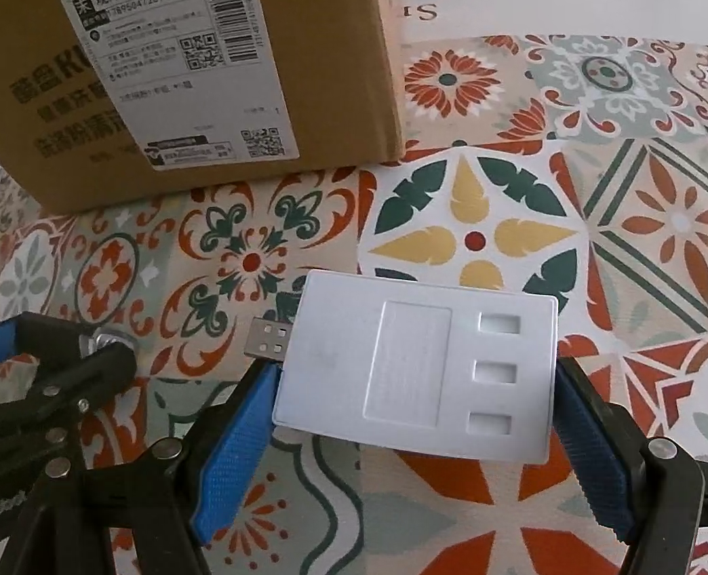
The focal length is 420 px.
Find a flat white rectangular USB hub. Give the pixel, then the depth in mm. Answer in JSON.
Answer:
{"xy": [422, 370], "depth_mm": 108}

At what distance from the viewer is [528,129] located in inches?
6.78

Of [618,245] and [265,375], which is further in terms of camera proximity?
[618,245]

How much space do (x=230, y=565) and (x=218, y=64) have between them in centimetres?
17.9

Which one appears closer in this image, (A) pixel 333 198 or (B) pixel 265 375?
(B) pixel 265 375

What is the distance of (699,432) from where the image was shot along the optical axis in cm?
10.3

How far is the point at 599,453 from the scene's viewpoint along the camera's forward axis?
2.79 inches

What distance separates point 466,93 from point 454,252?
93mm

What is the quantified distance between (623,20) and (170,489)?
13.07 inches

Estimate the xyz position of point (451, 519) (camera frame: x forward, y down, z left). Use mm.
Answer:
(117, 75, -28)

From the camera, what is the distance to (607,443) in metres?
0.069

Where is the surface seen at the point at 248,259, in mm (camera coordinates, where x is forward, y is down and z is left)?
(176, -11, 46)

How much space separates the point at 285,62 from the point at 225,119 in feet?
0.126

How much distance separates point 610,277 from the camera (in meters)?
0.135

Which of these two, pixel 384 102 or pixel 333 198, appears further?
pixel 333 198

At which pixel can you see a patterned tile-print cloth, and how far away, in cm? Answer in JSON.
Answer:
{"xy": [645, 207], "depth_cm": 14.2}

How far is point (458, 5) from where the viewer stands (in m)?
0.230

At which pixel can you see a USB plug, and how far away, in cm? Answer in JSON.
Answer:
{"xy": [272, 340], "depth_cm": 12.1}

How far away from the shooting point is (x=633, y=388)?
118mm

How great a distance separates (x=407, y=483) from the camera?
12.6 cm
